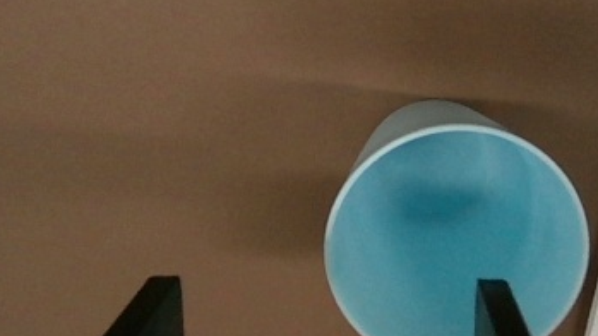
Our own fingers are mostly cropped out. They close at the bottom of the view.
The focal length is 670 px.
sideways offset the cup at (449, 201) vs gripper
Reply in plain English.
4.4 cm right, more or less.
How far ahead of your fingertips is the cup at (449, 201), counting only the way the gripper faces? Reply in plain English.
Roughly 11.2 cm ahead of the tips.
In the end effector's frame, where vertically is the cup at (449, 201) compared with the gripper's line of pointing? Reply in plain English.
0.2 cm up.
